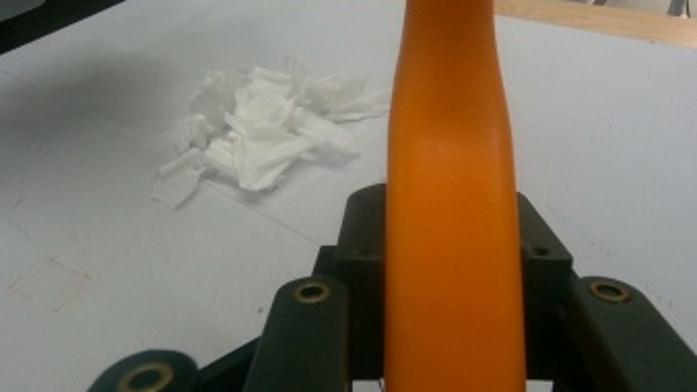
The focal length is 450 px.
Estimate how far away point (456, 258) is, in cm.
7.3
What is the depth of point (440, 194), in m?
0.08
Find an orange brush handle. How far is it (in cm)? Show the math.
Position in the image: (452, 281)
Edge pixels: (388, 196), (514, 196)
Size in pixels = 514 - 388 = 126 px
Real size ≈ 2.2 cm
Depth = focal length * real size / size in pixels = 450 * 2.2 / 126 = 7.9 cm
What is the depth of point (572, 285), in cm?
7.4
